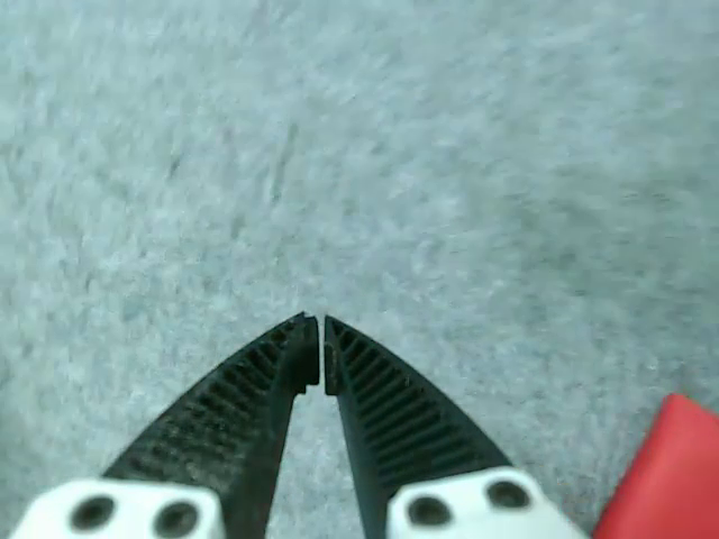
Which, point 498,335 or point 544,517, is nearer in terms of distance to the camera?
point 544,517

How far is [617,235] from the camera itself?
0.21m

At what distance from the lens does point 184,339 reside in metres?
0.24

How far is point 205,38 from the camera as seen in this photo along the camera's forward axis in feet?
0.80

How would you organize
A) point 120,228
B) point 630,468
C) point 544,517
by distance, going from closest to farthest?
point 544,517
point 630,468
point 120,228

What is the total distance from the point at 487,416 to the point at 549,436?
26mm

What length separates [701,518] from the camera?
18.6 cm

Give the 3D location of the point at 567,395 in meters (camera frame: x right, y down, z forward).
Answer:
(0.089, 0.056, 0.213)

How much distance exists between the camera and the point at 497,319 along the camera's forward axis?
21.8 cm

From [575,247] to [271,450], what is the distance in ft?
0.54

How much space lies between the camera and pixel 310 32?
236 millimetres

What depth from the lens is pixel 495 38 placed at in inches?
8.63

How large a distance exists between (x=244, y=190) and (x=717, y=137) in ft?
0.66

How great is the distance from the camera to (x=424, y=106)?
224 mm

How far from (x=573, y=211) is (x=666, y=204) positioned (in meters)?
0.04

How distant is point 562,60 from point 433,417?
17.9cm

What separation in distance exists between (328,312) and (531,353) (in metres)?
0.09

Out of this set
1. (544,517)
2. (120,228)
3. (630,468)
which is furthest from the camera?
(120,228)

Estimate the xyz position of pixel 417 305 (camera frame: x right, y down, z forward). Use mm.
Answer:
(28, 19, 223)

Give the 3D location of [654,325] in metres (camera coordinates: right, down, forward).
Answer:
(0.123, 0.026, 0.209)

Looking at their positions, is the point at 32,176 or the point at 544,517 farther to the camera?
the point at 32,176

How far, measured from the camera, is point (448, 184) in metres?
0.22

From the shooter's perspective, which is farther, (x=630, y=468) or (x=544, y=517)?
(x=630, y=468)
